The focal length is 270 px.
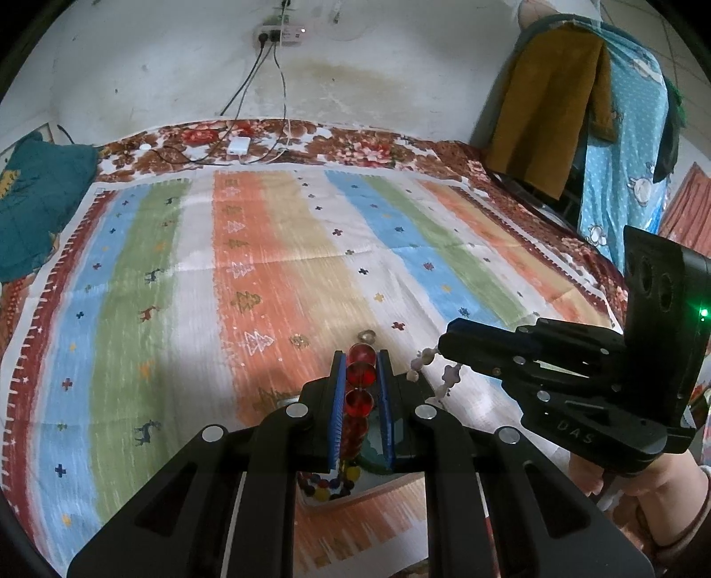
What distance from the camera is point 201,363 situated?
25.7 centimetres

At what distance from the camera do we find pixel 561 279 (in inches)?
24.70

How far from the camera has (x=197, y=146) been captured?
26.84 inches

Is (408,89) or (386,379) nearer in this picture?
(386,379)

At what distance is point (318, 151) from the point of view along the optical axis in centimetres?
83.0

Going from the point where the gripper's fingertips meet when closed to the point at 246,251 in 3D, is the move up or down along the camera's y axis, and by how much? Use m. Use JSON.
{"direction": "up", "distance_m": 0.104}

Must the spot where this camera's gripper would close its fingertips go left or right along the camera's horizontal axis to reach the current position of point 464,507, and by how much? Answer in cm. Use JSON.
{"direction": "right", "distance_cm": 2.3}

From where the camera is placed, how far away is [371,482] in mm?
212

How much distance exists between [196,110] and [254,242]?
0.764 metres

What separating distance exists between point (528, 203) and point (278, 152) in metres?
1.060

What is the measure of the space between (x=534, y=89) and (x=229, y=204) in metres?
1.389

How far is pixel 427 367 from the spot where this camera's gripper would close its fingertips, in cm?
22.0

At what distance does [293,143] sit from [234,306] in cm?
72.7

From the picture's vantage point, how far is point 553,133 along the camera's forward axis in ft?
2.647

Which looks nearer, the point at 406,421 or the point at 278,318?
the point at 406,421

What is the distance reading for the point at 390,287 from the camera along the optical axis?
0.429m

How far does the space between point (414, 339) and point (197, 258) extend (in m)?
0.349

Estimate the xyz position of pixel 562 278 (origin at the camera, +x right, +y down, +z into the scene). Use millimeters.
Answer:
(584, -45, 631)

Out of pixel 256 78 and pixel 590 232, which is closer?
pixel 256 78

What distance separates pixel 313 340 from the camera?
32.5cm

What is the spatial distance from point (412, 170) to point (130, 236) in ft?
3.096

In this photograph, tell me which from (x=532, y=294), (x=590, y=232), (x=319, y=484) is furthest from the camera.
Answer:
(x=590, y=232)

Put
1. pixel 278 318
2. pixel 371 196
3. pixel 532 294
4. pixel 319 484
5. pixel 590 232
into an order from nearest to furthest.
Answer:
pixel 319 484, pixel 278 318, pixel 532 294, pixel 371 196, pixel 590 232

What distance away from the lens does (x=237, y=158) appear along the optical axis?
693 mm

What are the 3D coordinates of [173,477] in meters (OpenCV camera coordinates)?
(-0.047, 0.047, 0.045)

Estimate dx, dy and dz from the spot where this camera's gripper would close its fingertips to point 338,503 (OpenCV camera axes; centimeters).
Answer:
(-1.9, 15.0, 5.8)

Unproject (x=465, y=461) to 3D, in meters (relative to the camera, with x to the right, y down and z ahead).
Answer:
(0.027, 0.043, 0.057)
